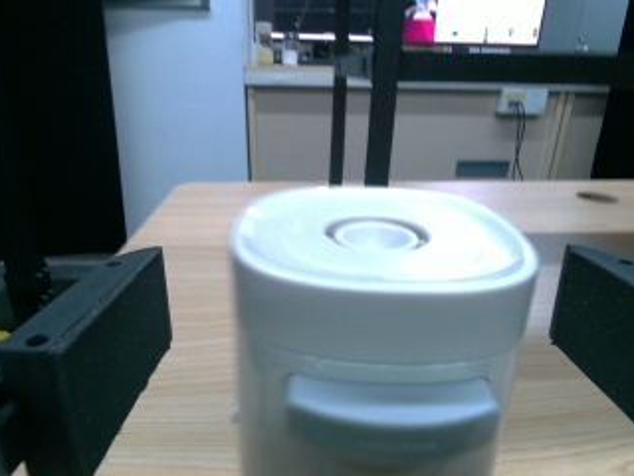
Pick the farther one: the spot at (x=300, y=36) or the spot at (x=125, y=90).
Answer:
The spot at (x=300, y=36)
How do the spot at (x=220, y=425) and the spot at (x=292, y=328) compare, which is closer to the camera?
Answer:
The spot at (x=292, y=328)
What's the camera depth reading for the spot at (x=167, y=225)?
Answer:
16.7 inches
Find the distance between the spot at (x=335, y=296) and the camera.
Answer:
2.6 inches
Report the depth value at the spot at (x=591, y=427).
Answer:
7.3 inches
